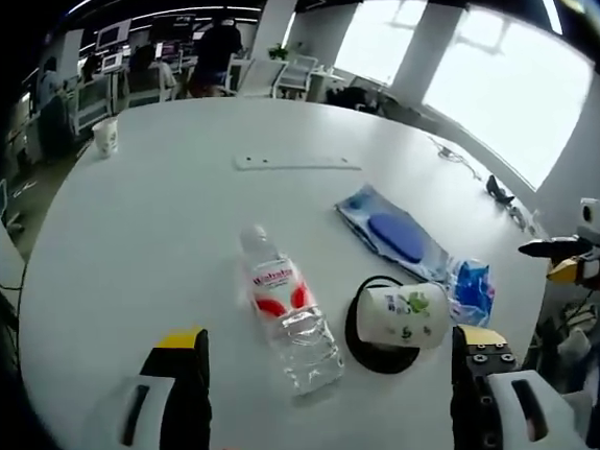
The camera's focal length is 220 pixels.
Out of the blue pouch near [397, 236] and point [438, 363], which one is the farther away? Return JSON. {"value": "blue pouch near [397, 236]"}
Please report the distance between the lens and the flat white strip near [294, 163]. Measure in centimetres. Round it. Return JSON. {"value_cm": 45}
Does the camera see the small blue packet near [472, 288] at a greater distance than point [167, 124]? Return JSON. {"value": false}
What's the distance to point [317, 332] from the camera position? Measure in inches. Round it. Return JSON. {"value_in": 6}
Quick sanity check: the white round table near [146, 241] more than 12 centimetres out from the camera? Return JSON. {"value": true}
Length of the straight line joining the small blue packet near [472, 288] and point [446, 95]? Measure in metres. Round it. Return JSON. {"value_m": 2.65}
